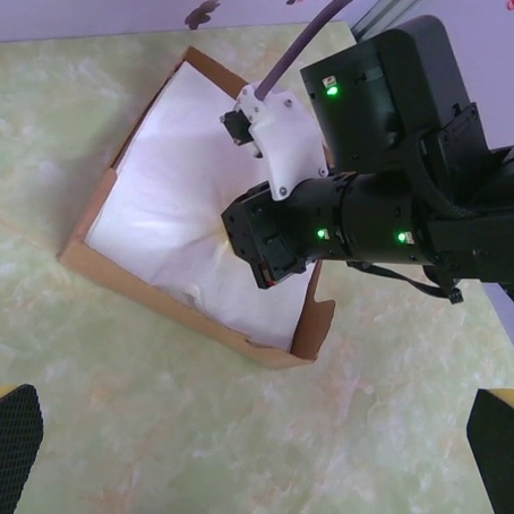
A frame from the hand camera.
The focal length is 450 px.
To bring the tool in line with the shallow cardboard box at pixel x=183, y=310, nudge it left.
To bring the tool in line with the white napkins at pixel x=168, y=207, nudge it left.
The approach depth from the fingertips to the white napkins at pixel x=168, y=207 is about 26 cm.
Along the gripper's pointing direction, the shallow cardboard box at pixel x=183, y=310 lies ahead of the fingertips by 19 cm.
